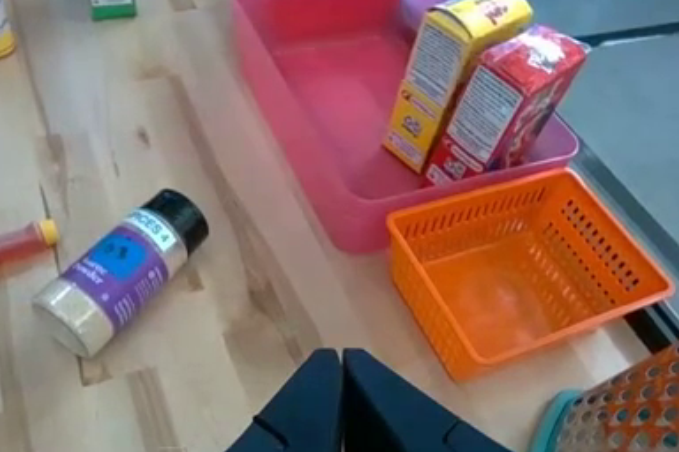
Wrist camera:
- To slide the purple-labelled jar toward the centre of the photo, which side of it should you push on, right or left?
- Left.
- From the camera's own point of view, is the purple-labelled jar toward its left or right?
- Left.
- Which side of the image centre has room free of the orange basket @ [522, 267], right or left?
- Left.
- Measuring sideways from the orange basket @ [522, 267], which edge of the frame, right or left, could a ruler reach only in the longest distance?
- Left.
